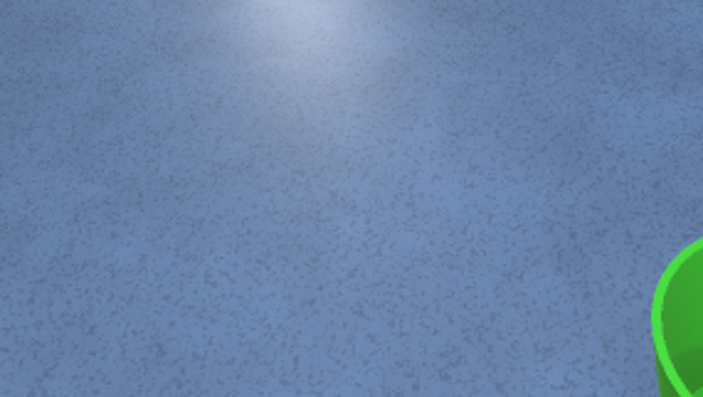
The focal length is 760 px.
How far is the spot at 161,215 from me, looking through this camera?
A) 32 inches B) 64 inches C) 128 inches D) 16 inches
D
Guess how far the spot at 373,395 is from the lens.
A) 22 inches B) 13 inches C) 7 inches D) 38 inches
B
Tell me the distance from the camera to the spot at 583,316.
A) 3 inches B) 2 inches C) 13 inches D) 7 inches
C
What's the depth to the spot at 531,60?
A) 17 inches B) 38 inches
A
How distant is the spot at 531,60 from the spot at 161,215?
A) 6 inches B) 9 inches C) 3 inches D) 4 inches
B
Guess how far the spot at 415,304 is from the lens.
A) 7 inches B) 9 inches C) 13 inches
C
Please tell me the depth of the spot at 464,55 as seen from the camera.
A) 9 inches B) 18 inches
B
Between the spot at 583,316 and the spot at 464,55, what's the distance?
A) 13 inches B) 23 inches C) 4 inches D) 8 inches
D
